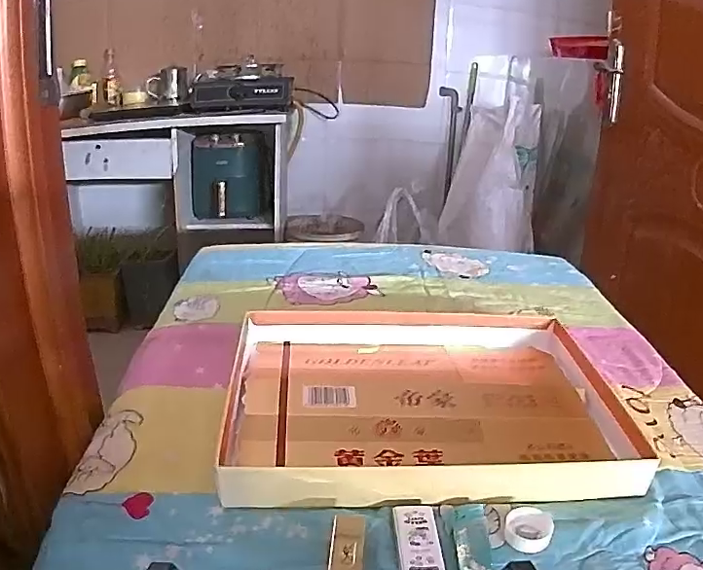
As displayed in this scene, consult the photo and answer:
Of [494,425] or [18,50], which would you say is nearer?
[18,50]

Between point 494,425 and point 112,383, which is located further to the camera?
point 112,383

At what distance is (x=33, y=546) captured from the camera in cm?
31.5

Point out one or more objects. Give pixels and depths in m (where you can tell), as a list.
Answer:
- white cap [526, 528]: 0.338 m
- shallow cardboard tray [628, 482]: 0.366 m
- gold lighter [344, 560]: 0.297 m
- clear lighter [467, 546]
- white lighter [419, 560]: 0.306 m

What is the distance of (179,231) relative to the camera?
6.346 feet

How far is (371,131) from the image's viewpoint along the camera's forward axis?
7.435 feet

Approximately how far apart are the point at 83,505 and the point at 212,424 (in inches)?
4.82

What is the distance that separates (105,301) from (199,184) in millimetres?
521

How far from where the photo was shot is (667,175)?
3.183ft

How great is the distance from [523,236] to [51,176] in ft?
4.918

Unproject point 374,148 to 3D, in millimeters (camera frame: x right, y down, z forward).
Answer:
(88, -534, 2281)

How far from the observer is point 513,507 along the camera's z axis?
0.358m

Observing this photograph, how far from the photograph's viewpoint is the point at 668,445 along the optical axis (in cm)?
43.3

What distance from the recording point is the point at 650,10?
3.182 ft

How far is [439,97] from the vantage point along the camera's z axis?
2.263m

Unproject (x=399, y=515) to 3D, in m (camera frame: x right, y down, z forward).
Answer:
(0.030, 0.138, 0.341)

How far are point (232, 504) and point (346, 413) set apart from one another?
0.400ft

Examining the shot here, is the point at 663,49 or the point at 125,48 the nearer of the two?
the point at 663,49
